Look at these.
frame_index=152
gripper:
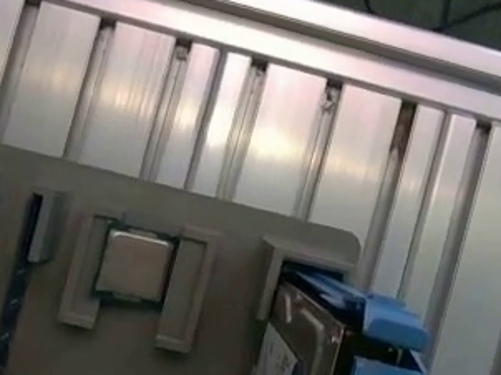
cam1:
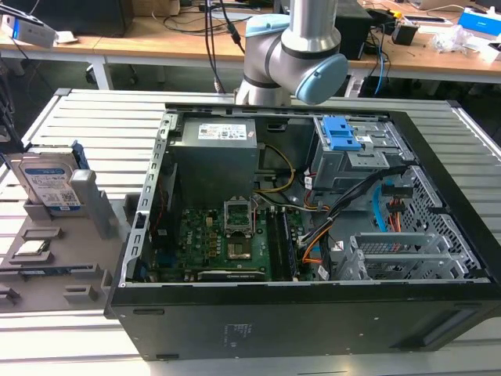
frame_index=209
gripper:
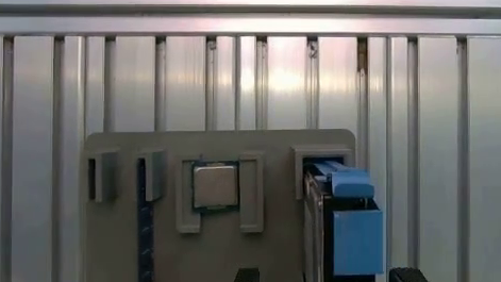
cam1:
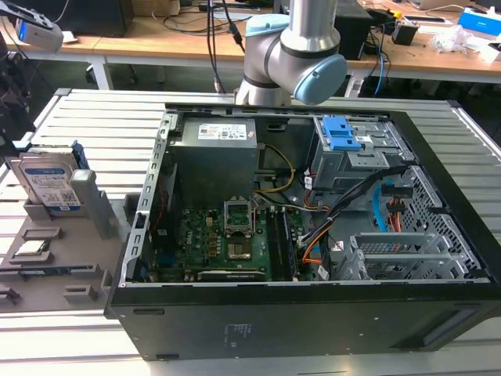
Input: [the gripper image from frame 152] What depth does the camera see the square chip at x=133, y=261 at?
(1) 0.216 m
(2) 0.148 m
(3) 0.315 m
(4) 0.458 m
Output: (3) 0.315 m
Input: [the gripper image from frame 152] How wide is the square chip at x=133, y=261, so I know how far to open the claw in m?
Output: 0.031 m
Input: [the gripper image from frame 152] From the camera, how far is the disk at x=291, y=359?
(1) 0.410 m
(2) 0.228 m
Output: (2) 0.228 m
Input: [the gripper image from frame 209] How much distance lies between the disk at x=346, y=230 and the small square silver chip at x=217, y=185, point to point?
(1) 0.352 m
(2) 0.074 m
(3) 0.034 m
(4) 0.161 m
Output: (4) 0.161 m
